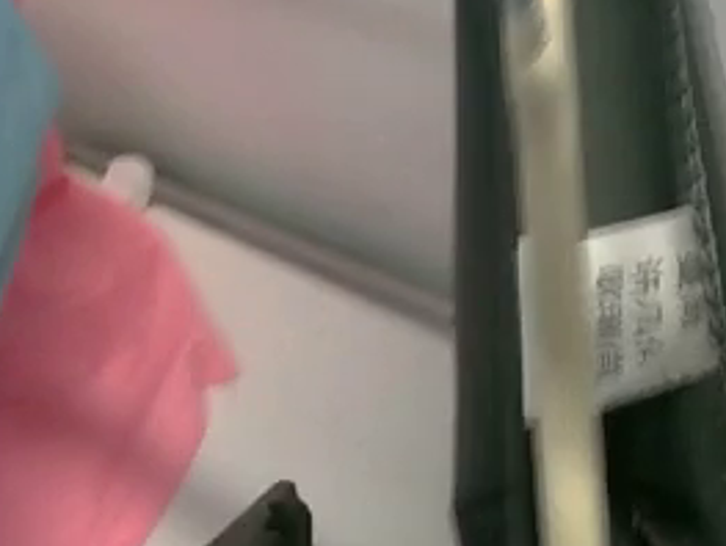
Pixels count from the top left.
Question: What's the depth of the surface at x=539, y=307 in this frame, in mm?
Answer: 119 millimetres

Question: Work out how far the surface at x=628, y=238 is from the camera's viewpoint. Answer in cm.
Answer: 12.4 centimetres

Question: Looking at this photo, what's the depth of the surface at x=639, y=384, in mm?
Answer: 123 millimetres

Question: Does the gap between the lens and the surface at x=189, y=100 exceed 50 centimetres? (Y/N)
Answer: Y

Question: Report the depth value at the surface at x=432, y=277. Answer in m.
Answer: 0.686 metres

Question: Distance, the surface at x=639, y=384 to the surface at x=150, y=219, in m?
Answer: 0.660 metres

